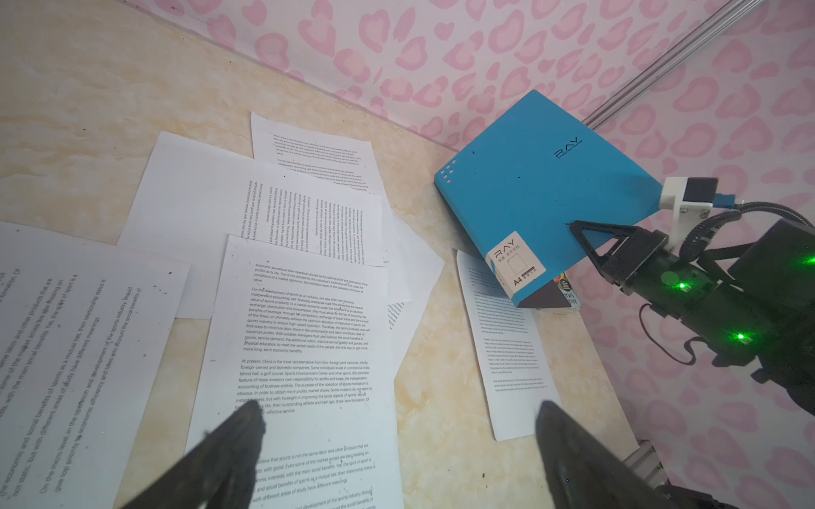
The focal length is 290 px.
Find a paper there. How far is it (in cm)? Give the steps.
Pixel: (298, 348)
Edges: (203, 363), (394, 401)
Apparent size = √((394 - 203)² + (401 - 363)²) = 195 px
Actual size ≈ 20.8 cm
Distance = focal length × actual size / apparent size = 290 × 20.8 / 195 = 30.9 cm
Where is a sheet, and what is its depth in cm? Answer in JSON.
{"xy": [89, 297], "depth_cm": 24.0}
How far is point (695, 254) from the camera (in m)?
0.312
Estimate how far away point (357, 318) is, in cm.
37.1
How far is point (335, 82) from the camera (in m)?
0.570
